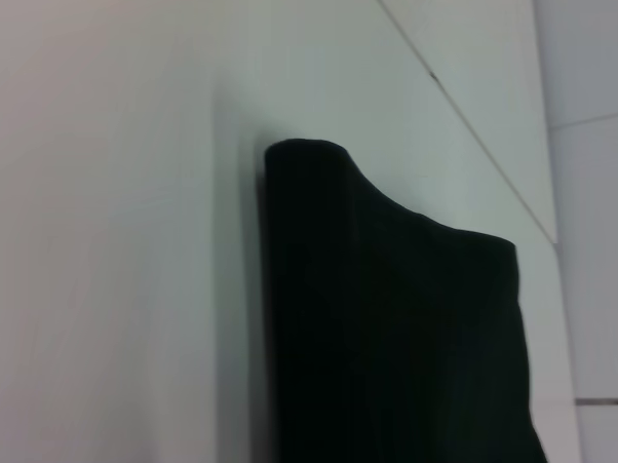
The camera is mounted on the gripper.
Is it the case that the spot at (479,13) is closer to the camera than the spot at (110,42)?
No.
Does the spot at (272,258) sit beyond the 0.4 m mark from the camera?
No.
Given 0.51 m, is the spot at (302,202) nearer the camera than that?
Yes.
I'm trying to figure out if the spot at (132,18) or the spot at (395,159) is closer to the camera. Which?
The spot at (132,18) is in front.
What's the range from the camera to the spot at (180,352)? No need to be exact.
Its depth is about 0.19 m.
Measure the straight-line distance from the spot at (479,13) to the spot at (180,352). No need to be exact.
They're about 0.56 m apart.
